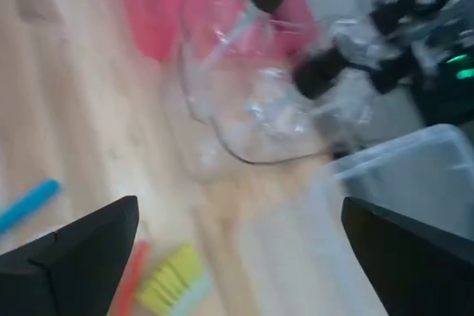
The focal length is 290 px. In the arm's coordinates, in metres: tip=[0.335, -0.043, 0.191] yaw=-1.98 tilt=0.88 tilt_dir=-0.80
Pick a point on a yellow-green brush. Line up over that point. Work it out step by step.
Yellow-green brush: pixel (177, 286)
Where the gripper would land: (138, 256)
Offset right in the picture ~ 0.034 m
Offset up in the picture ~ -0.027 m
Picture right, in the arm's axes = (cos(yaw), sin(yaw)) = (cos(-1.98), sin(-1.98)) = (-0.398, -0.917)
Picture up, in the arm's axes = (-sin(yaw), cos(yaw)) = (0.917, -0.398)
Move = offset right * picture right + offset up * picture up = 0.034 * (-0.398, -0.917) + (-0.027) * (0.917, -0.398) = (-0.038, -0.020) m
New position = tip + move = (0.335, -0.043) + (-0.038, -0.020) = (0.297, -0.063) m
Distance to move = sqrt((-0.038)**2 + (-0.020)**2) = 0.043 m
Lined up to begin with (within 0.02 m)? 0.043 >= 0.02, so no
